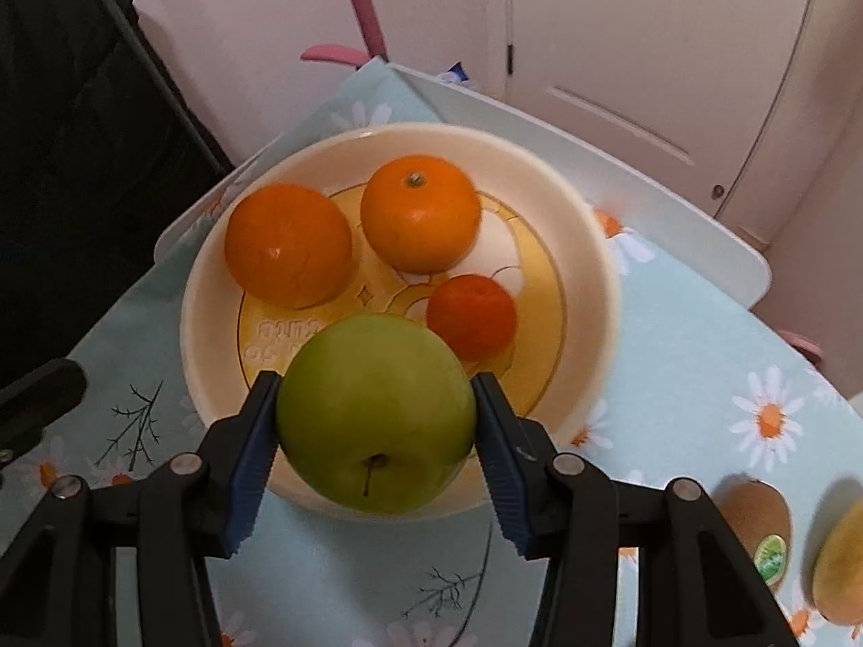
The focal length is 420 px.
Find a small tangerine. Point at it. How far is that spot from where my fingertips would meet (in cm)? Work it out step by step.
Where the fingertips would meet: pixel (376, 391), depth ≈ 12.9 cm
Small tangerine: pixel (473, 316), depth ≈ 16.3 cm
Ahead = object depth − fingertip depth = 16.3 − 12.9 = 3.4 cm
Right of the fingertips ≈ 3.8 cm
Down from the fingertips ≈ -2.0 cm
Distance = √(ahead² + right² + down²) = √(3.4² + 3.8² + (-2.0)²) = 5.5 cm
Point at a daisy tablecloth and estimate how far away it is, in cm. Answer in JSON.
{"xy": [717, 372], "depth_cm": 15.4}
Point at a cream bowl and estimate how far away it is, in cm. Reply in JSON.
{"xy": [586, 248], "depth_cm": 17.4}
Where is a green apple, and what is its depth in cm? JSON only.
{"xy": [376, 427], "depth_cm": 8.8}
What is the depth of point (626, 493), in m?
0.065
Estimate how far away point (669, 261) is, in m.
0.187
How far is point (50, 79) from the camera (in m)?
0.300
